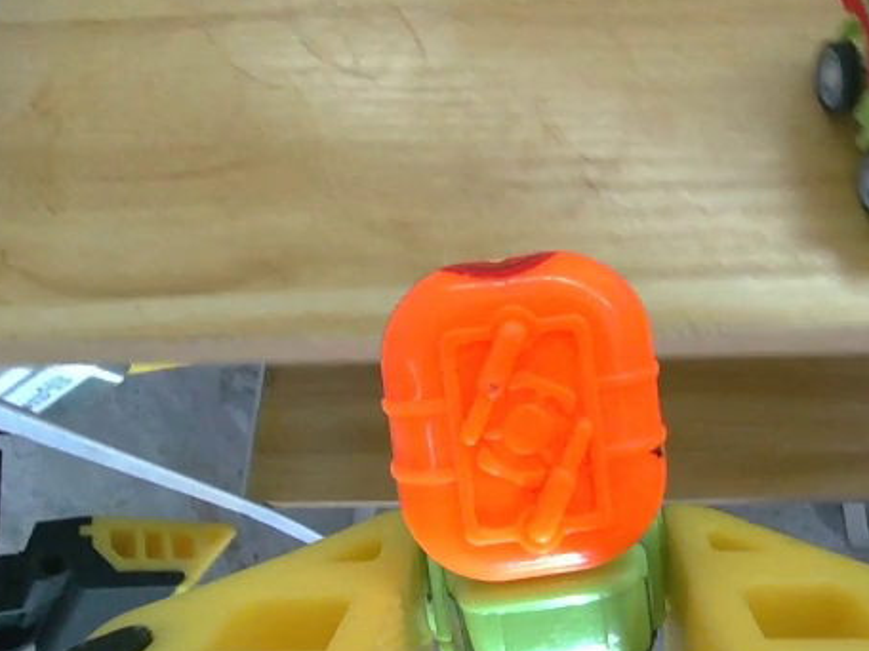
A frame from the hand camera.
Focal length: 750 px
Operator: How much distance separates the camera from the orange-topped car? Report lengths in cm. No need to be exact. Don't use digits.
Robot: Seven centimetres
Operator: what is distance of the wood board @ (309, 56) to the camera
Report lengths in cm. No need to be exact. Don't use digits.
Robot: Fifteen centimetres
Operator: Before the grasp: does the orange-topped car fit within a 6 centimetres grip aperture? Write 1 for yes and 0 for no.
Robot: 1
